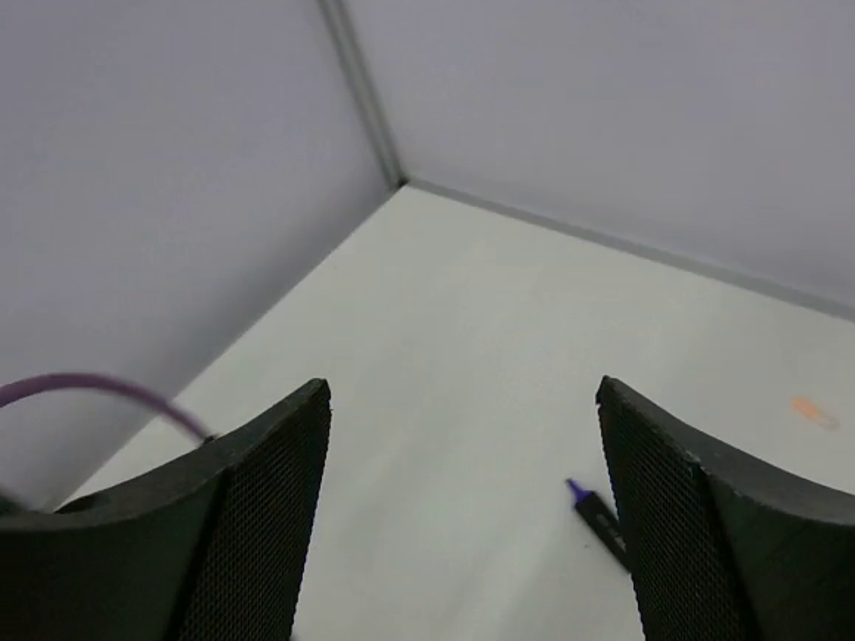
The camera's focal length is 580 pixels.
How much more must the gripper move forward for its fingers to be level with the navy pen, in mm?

124 mm.

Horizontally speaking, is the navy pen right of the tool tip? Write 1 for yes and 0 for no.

1

